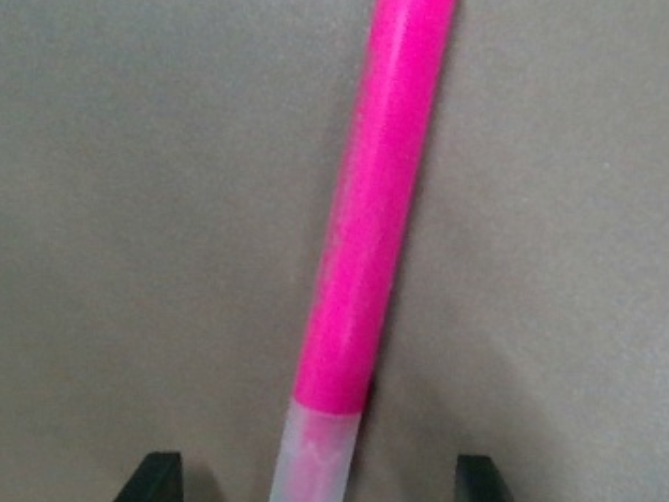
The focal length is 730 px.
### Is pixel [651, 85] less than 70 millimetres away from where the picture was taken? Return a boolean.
false

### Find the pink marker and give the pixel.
[373, 201]

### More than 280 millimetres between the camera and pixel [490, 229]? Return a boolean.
false

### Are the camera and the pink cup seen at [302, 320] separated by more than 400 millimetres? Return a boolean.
I can't answer that: there isn't a pink cup in the photo.

